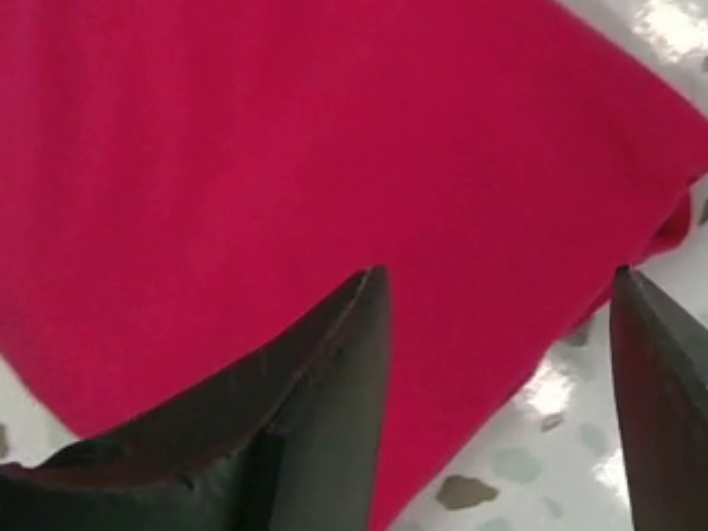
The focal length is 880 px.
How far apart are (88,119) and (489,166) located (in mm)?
130

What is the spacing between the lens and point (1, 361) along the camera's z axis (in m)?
0.351

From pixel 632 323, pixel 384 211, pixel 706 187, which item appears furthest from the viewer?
pixel 384 211

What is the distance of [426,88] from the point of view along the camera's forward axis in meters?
0.259

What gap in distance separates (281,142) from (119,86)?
0.055m

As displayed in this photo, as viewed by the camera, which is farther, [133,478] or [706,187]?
[706,187]

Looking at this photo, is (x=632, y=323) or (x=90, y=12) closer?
(x=632, y=323)

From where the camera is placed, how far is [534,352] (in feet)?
0.864

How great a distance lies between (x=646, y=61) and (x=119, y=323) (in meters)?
0.189

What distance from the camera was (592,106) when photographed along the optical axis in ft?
0.796

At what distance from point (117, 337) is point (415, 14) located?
14.5cm

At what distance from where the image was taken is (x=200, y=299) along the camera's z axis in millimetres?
296

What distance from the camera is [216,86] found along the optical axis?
0.279 metres

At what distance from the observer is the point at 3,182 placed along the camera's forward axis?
311mm

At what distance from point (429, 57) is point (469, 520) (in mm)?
151

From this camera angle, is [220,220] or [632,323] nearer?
[632,323]

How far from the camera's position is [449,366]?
27.4 cm

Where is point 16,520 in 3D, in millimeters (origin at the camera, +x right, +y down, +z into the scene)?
(-16, 12, 47)

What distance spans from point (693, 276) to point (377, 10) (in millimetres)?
123

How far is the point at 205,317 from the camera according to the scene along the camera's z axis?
11.68 inches

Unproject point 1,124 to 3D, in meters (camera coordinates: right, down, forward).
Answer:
(-0.114, -0.047, 0.307)

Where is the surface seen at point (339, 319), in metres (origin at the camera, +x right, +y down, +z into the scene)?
(-0.002, 0.007, 0.120)

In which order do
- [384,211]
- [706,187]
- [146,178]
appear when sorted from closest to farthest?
[706,187] → [384,211] → [146,178]
